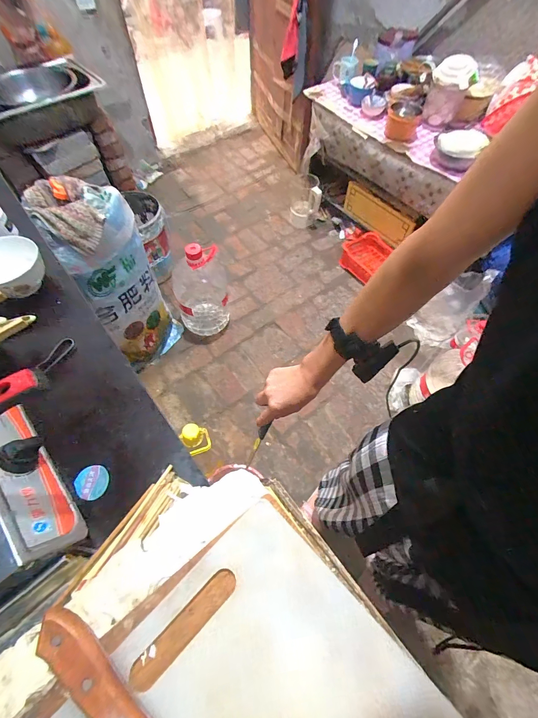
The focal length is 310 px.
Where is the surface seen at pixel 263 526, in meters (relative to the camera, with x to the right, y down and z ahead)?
(-0.006, 0.178, 0.336)

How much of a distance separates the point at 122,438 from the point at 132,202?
134.0 cm

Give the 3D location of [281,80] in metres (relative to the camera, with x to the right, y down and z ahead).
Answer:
(0.071, -1.591, 1.803)

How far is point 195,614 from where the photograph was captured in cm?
30.0

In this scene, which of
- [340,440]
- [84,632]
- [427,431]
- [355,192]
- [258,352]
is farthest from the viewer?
[355,192]

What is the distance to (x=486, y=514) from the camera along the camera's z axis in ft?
0.95

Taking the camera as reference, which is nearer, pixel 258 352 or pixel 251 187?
pixel 258 352

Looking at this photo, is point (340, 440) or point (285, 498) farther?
point (340, 440)

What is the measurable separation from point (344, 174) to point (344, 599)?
1961mm

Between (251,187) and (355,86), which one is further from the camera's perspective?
(251,187)

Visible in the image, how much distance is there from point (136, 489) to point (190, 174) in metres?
2.35

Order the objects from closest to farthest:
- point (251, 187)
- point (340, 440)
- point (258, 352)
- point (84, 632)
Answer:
point (84, 632), point (340, 440), point (258, 352), point (251, 187)

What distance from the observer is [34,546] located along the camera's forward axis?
14.86 inches

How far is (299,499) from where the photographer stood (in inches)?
45.03

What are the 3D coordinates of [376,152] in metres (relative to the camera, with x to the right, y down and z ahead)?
(0.491, -0.943, 1.437)

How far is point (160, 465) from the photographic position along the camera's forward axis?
0.51 m

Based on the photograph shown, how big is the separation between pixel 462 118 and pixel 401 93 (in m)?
0.29

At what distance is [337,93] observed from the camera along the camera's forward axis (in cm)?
154.5

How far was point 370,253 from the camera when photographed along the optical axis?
1.71 metres

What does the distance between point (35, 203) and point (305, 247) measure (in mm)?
1255

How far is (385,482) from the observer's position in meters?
0.40

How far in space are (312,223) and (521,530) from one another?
1.91 metres

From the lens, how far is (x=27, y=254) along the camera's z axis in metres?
0.68
